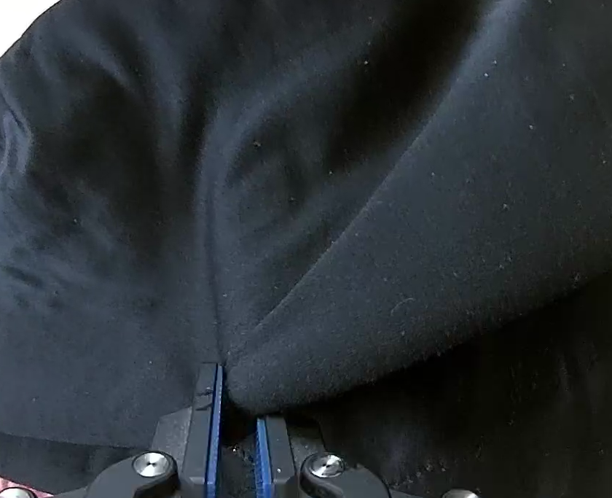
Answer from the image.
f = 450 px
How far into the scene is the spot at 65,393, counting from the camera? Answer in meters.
0.150 meters
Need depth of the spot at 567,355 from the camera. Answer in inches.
4.5 inches
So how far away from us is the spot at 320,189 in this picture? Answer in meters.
0.147 meters
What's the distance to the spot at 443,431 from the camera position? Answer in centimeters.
11.8 centimeters
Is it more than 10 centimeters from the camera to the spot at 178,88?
yes
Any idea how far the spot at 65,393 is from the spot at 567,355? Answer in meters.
0.177 meters
